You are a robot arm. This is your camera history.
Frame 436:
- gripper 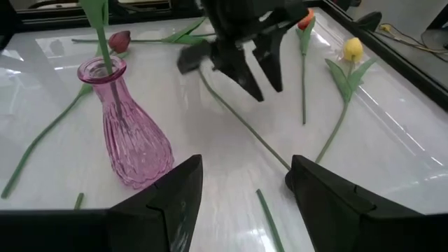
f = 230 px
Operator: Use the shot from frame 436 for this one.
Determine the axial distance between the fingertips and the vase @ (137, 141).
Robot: 10.9 cm
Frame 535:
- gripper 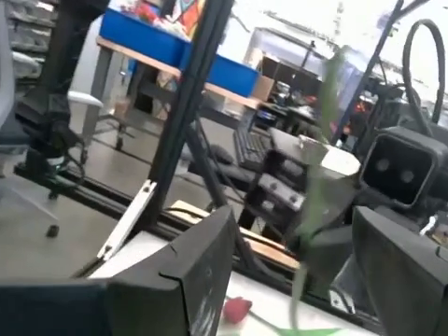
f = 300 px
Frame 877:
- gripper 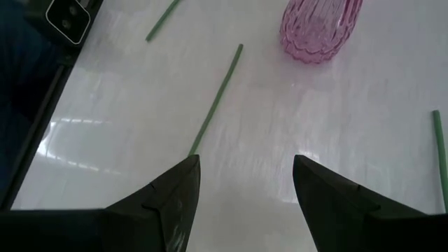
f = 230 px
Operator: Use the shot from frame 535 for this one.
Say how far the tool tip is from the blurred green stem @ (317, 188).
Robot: 10.8 cm
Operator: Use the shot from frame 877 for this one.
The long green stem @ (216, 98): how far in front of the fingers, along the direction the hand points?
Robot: 13.6 cm
